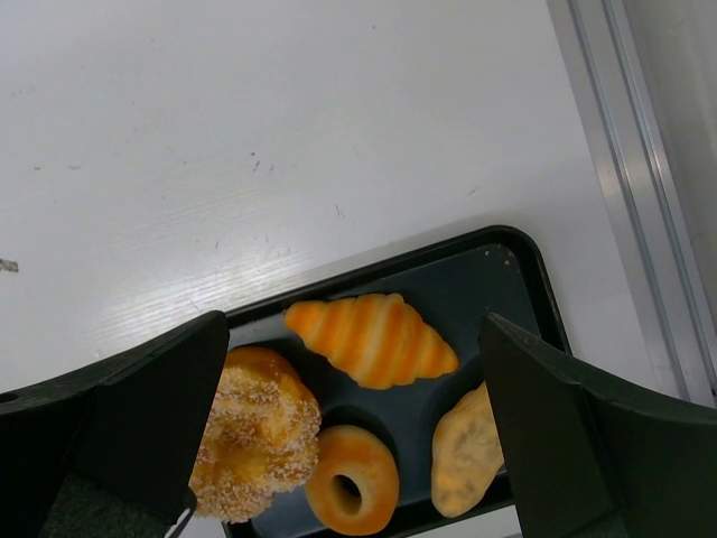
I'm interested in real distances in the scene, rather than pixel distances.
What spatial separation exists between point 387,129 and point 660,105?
0.262 metres

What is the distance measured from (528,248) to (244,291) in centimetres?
25.7

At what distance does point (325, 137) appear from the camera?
39.9 cm

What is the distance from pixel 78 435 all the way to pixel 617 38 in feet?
1.627

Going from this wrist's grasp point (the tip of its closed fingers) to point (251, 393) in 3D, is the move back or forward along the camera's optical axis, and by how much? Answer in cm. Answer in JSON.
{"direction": "forward", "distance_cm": 17.0}

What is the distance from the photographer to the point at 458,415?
0.373 metres

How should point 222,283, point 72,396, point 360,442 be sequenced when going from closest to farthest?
point 72,396 → point 360,442 → point 222,283

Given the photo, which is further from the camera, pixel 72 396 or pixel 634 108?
pixel 634 108

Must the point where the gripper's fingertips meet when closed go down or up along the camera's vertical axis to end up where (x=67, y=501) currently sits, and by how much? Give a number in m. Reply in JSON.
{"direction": "down", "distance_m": 0.022}

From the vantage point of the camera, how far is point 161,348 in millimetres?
110

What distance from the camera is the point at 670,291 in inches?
16.45

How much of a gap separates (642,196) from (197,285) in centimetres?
42.7

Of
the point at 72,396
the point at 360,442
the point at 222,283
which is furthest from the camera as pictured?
the point at 222,283

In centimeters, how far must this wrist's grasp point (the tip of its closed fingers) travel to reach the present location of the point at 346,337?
22.0

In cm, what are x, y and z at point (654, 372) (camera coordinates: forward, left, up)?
(41.8, -27.5, -10.3)

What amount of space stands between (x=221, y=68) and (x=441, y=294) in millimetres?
287

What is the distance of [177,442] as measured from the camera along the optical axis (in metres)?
0.116

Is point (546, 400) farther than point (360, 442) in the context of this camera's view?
No

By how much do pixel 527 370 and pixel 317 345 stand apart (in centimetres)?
28.7

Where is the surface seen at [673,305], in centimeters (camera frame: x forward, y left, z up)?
(41.8, -29.4, -3.8)

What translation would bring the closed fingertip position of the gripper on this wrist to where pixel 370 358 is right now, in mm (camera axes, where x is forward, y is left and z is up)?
(214, -7, -57)

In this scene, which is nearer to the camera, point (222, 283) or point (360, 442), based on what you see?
point (360, 442)

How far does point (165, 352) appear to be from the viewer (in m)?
0.110

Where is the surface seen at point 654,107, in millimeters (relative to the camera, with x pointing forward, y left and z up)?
(411, -271, 150)

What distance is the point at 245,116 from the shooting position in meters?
0.399

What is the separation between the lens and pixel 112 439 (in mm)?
88

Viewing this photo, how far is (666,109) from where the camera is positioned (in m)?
0.412
